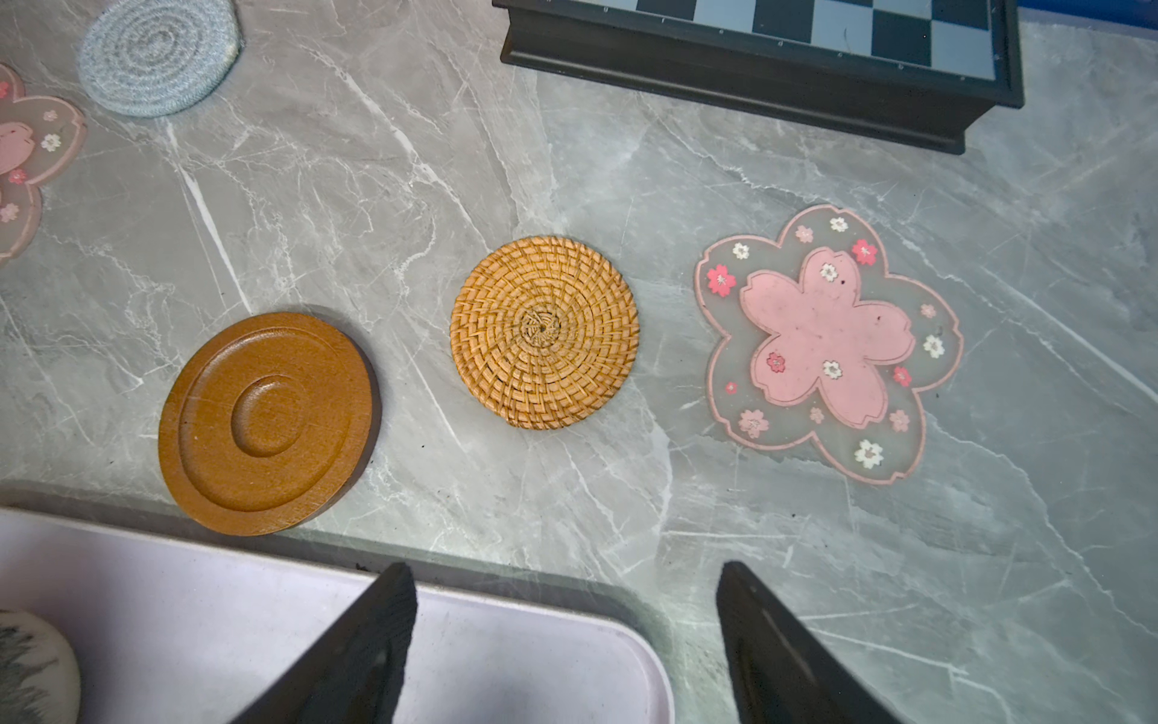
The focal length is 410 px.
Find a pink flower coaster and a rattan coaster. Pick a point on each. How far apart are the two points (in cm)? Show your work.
Pink flower coaster: at (842, 338), depth ~ 23.7 cm
Rattan coaster: at (544, 323), depth ~ 23.5 cm
Offset across the image ~ 17.4 cm
Depth offset = 23.7 - 23.5 = 0.2 cm
Straight-line distance = sqrt(offset across the image**2 + depth offset**2) = sqrt(17.4**2 + 0.2**2) = 17.4 cm
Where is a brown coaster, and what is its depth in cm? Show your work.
Pixel: (271, 411)
Opposite edges: (211, 340), (321, 508)
Size in pixels = sqrt((321 - 211)**2 + (508 - 340)**2) = 201 px
Real size ~ 11.0 cm
Distance from the camera = focal length * real size / size in pixels = 410 * 11.0 / 201 = 22.4 cm
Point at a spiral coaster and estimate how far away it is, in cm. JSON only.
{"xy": [158, 51], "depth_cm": 27.6}
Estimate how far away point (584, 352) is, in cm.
23.0
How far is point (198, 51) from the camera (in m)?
0.277
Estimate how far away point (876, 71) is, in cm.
23.9
